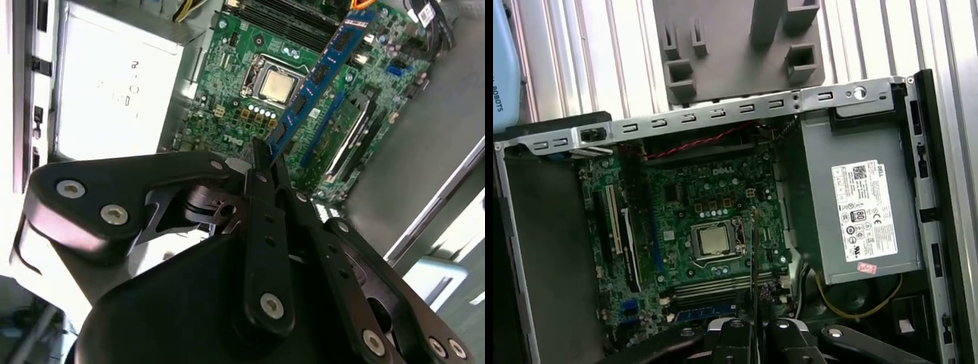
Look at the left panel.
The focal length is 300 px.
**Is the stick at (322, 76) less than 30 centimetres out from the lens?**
Yes.

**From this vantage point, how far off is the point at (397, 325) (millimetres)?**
91

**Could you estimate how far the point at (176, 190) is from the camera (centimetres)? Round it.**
10

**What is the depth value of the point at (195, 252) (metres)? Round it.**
0.08

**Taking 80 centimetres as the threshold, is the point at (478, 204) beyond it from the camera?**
No.

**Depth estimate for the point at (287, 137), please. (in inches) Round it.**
6

